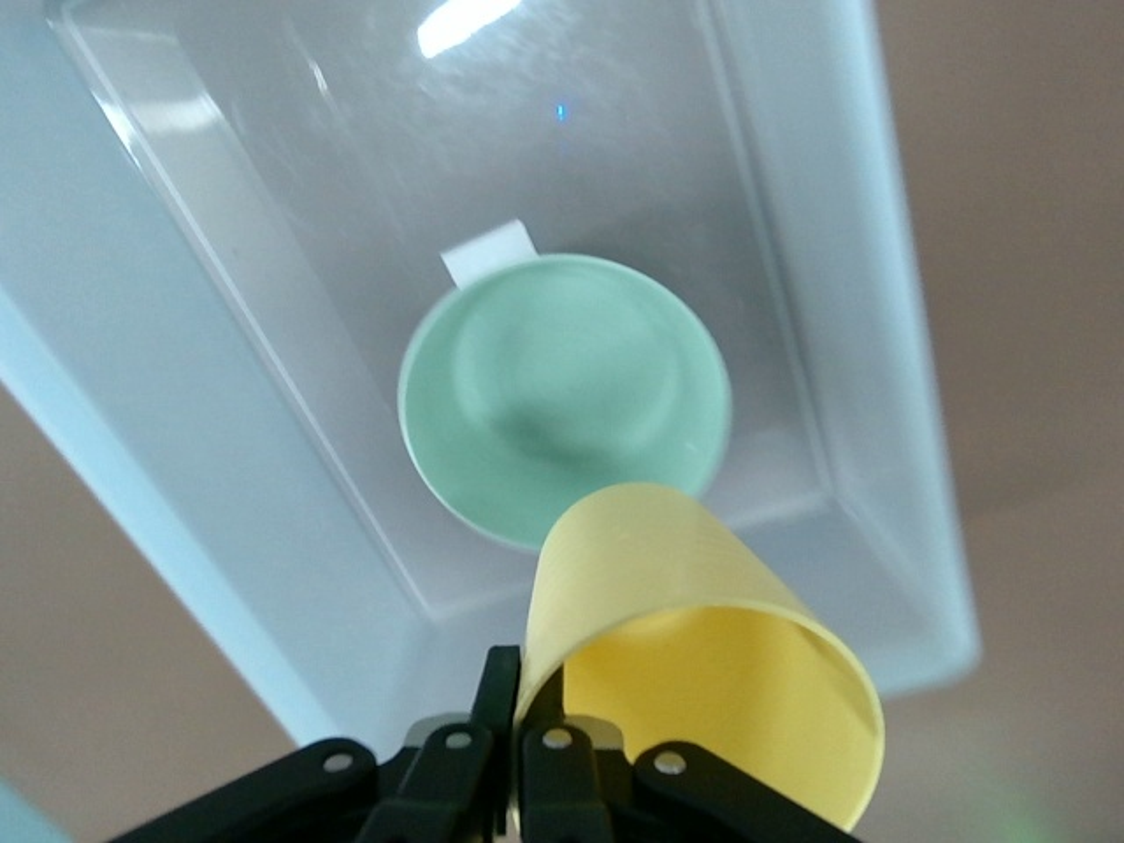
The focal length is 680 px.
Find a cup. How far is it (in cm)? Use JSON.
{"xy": [559, 378], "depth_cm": 29.8}
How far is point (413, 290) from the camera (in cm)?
28.2
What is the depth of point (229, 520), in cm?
25.6
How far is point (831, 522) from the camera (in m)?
0.316
